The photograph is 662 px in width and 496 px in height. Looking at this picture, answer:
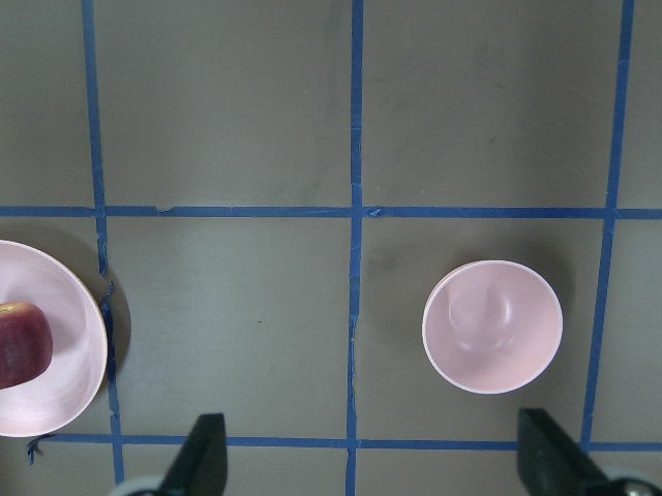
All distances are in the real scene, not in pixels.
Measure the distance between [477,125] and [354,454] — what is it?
1.145 ft

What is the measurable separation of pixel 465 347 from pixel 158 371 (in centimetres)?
30.7

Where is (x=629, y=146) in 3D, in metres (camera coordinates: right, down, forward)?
(0.273, -0.095, 0.440)

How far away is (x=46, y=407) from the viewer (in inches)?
19.02

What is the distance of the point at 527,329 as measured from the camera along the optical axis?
446mm

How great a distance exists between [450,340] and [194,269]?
0.840 ft

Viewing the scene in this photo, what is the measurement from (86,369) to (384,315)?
301 millimetres

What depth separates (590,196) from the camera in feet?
1.473

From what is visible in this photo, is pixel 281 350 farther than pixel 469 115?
Yes

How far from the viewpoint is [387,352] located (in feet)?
1.571

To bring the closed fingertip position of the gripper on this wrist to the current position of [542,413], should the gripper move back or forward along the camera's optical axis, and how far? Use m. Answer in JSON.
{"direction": "back", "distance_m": 0.020}

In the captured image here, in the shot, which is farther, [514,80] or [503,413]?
[503,413]

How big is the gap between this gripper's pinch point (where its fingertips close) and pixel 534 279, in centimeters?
30.3

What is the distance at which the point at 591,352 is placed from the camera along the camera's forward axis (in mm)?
475

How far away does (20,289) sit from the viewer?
1.540 feet

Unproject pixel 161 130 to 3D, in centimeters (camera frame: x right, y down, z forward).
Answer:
(-15.9, -11.1, 44.7)

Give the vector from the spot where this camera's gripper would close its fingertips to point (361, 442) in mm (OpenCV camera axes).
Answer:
(18, 142, 334)

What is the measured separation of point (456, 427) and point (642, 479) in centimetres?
20.5

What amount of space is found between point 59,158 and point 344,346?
328 mm

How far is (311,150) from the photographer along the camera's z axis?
0.447 metres

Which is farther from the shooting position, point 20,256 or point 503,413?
point 503,413

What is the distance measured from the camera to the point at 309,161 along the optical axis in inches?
17.66

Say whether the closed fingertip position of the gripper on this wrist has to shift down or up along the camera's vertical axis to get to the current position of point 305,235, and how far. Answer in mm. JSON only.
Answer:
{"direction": "up", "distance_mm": 72}

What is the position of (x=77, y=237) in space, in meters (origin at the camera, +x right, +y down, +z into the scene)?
(-0.247, -0.012, 0.465)

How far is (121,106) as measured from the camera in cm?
44.4
